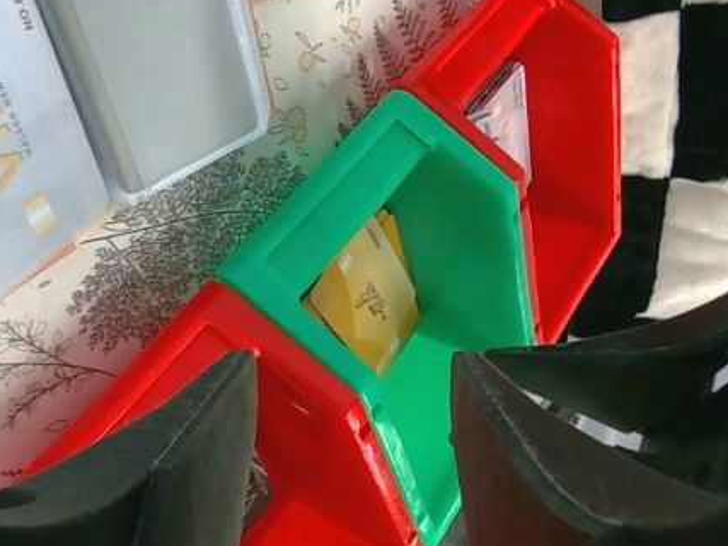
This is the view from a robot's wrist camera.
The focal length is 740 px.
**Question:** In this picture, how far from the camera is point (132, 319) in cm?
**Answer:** Approx. 27.1 centimeters.

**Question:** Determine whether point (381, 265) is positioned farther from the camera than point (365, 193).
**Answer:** Yes.

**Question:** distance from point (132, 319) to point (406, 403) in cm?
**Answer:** Approx. 17.7 centimeters.

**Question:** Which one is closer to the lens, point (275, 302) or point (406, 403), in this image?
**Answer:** Point (275, 302).

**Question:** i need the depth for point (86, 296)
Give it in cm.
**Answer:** Approx. 25.2 centimeters.

